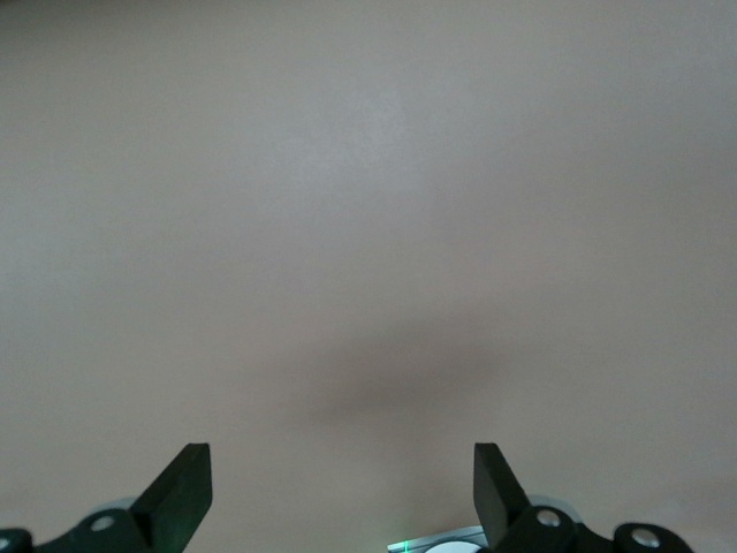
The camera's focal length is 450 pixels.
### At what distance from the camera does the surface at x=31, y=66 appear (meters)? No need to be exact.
0.59

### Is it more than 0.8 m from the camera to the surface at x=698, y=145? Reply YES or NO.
NO.

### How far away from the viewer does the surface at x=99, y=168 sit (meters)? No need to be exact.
0.61

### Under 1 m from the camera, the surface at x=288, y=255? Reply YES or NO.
YES.

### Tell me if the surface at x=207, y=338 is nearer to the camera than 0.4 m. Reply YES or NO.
NO.

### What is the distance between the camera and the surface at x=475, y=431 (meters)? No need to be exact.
0.66

